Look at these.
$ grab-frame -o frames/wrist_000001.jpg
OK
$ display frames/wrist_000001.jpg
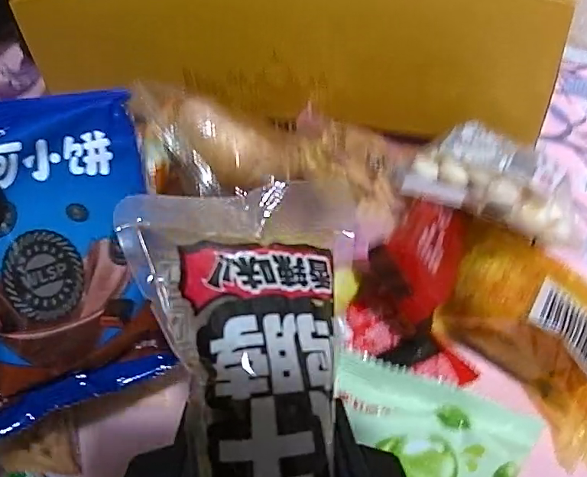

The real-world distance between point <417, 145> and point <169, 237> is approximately twenty centimetres.
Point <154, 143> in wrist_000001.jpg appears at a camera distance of twenty centimetres.
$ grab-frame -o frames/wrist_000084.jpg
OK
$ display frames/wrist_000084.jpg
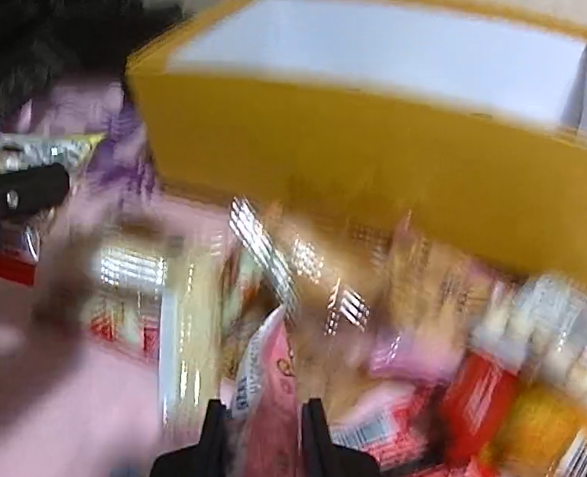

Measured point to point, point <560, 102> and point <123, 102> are forty-seven centimetres apart.
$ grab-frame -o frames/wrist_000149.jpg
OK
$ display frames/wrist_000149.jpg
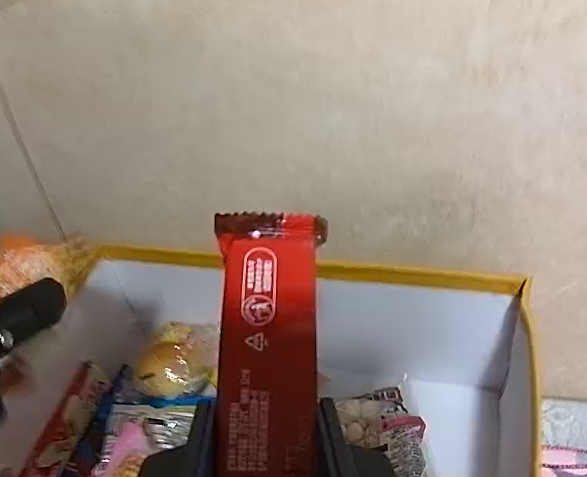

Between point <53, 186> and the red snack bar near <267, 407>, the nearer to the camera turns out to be the red snack bar near <267, 407>.
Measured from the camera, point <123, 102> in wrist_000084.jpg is fifty-one centimetres away.
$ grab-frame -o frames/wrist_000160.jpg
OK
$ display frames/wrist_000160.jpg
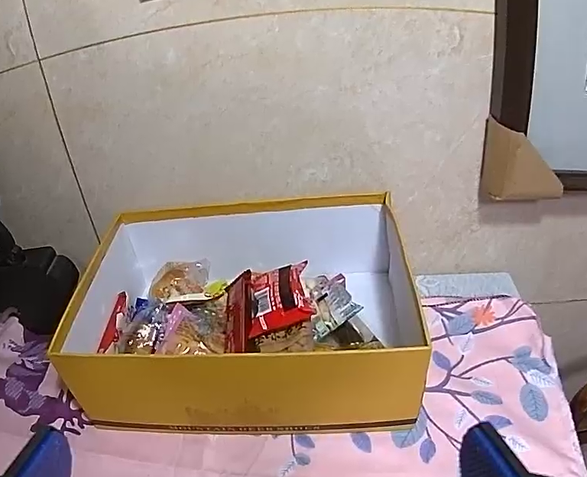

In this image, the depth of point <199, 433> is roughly forty-two centimetres.
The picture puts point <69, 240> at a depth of fifty-seven centimetres.
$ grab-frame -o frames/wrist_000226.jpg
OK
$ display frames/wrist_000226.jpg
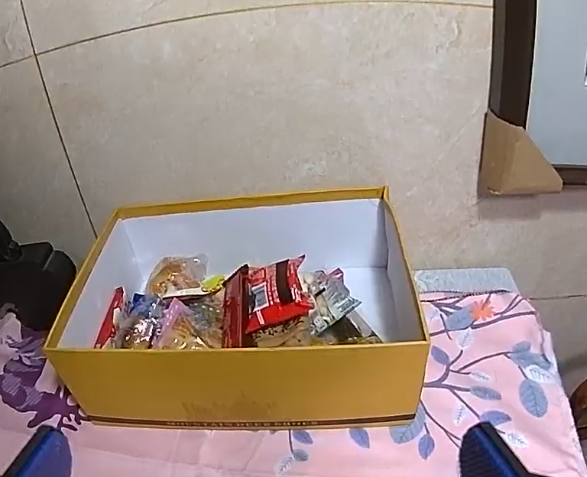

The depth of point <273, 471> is thirty-eight centimetres.
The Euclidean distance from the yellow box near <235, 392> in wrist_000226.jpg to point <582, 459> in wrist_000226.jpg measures thirty-three centimetres.
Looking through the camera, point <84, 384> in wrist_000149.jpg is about thirty-three centimetres away.
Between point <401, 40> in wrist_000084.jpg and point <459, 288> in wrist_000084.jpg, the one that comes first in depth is point <459, 288> in wrist_000084.jpg.
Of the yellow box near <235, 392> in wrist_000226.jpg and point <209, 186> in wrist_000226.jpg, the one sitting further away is point <209, 186> in wrist_000226.jpg.
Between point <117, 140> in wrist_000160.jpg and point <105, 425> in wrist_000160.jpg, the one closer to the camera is point <105, 425> in wrist_000160.jpg.
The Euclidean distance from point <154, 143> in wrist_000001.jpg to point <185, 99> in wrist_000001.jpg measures three centimetres.
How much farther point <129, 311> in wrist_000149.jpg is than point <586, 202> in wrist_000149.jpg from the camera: sixteen centimetres.
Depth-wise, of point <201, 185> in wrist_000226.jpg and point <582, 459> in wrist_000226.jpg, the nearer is point <582, 459> in wrist_000226.jpg.
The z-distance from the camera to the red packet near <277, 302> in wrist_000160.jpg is forty-two centimetres.
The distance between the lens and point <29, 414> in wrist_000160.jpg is forty-four centimetres.
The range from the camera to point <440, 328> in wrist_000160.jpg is fifty-one centimetres.
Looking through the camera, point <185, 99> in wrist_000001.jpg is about twenty-one centimetres away.
